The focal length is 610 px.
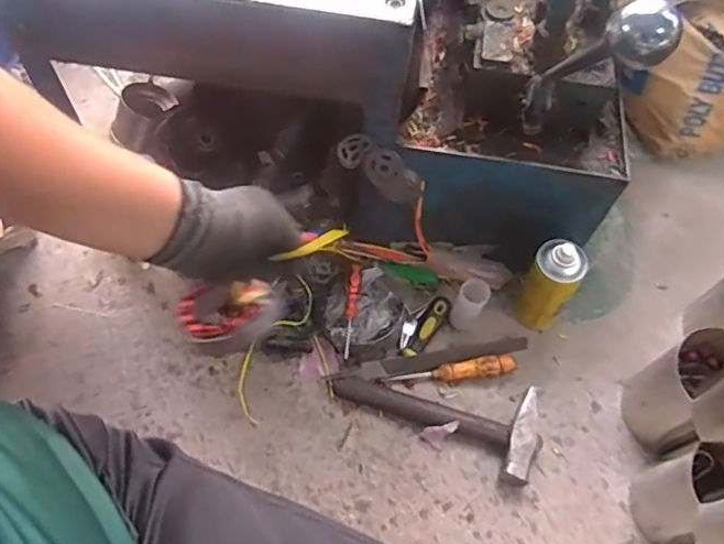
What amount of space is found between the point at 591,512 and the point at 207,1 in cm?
75.9

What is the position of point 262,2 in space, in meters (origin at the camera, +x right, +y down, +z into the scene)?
(-0.100, -0.270, 0.594)

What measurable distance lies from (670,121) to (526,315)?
1.444 ft

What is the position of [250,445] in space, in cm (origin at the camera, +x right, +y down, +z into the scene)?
(-14.7, 22.7, 82.0)

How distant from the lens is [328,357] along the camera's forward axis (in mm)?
885

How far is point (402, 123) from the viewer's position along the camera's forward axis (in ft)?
2.36

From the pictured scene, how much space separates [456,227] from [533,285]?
13.4cm

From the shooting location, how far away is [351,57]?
62.6cm

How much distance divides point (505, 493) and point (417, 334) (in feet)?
0.76

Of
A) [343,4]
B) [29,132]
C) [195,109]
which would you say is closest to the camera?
[29,132]

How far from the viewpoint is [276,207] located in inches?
19.66

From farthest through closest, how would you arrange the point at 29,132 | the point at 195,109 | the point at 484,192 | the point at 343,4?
the point at 195,109
the point at 484,192
the point at 343,4
the point at 29,132

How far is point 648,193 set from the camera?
1.03 meters

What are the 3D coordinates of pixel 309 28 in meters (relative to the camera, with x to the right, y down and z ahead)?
(-0.054, -0.249, 0.607)

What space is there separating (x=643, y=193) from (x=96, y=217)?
2.951 ft

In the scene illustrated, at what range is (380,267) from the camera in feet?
2.99

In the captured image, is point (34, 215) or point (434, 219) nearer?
point (34, 215)

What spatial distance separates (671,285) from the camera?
3.094 feet

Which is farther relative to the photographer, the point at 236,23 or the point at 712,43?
the point at 712,43

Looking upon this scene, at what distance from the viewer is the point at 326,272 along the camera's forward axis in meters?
0.93

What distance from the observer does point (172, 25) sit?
63.2 centimetres

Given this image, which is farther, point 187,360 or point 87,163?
point 187,360

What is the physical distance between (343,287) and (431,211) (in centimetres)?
16.4
